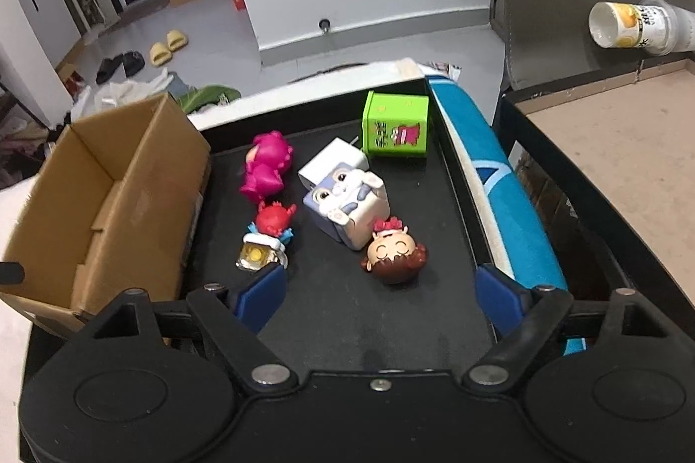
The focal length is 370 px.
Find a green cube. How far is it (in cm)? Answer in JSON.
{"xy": [393, 119], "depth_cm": 28.9}
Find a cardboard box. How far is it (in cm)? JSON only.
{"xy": [115, 202], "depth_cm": 20.5}
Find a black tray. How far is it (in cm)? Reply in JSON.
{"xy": [338, 319], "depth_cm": 24.8}
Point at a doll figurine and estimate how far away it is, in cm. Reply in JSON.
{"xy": [393, 258], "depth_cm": 23.8}
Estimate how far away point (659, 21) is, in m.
0.37
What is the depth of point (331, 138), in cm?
35.6
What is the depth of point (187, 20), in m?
1.88
